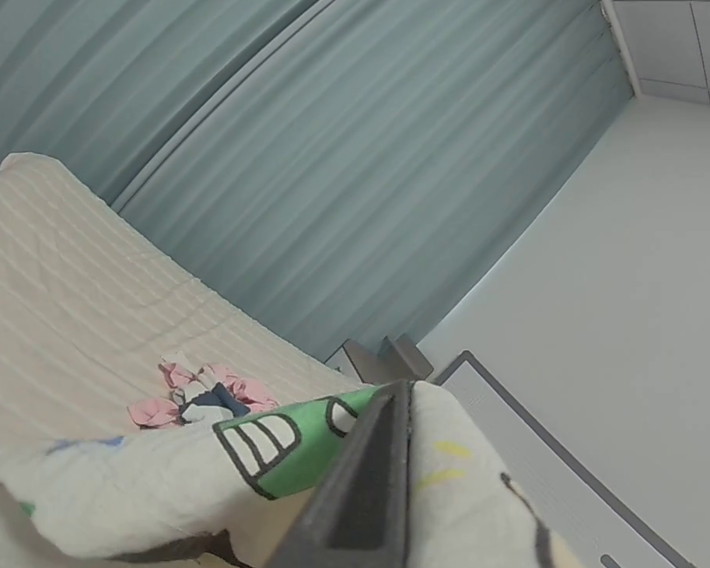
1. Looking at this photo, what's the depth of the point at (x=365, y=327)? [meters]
approx. 2.239 meters
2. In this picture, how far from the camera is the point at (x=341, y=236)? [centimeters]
approx. 189.6 centimeters
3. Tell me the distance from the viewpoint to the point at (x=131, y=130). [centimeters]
approx. 136.1 centimeters
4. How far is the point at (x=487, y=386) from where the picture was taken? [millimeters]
approx. 1942 millimeters
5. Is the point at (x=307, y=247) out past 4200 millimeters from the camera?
no
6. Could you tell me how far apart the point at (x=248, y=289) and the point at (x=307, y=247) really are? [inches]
approx. 13.2 inches
